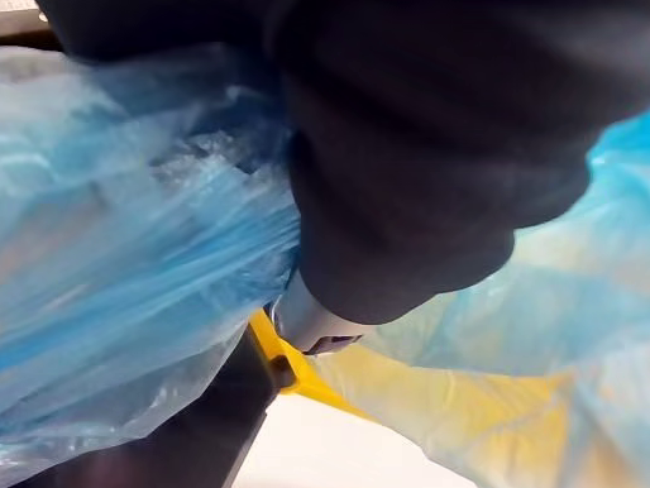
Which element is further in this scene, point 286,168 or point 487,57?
point 286,168

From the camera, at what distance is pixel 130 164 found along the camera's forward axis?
8.4cm

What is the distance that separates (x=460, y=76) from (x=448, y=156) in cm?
1.4

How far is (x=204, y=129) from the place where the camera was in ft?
0.291

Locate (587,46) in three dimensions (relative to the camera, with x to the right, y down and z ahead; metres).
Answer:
(0.043, -0.032, 0.067)

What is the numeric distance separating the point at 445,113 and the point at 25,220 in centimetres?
9.7

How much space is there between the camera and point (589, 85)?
6.9 centimetres

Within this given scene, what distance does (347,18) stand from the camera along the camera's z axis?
7.9 cm

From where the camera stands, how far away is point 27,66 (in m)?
0.082

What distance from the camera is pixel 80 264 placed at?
90 mm

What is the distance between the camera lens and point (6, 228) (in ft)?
0.332

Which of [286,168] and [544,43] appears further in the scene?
[286,168]

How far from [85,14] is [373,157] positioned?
6.5cm

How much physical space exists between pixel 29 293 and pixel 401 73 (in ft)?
0.327

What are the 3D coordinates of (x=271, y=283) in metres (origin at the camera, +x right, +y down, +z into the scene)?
(-0.016, 0.012, 0.110)

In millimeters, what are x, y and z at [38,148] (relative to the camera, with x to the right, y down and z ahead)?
(-59, -20, 79)

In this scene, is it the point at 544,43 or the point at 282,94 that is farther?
the point at 282,94

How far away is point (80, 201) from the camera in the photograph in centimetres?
8.4

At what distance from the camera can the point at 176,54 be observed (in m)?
0.090

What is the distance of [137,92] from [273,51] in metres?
0.031
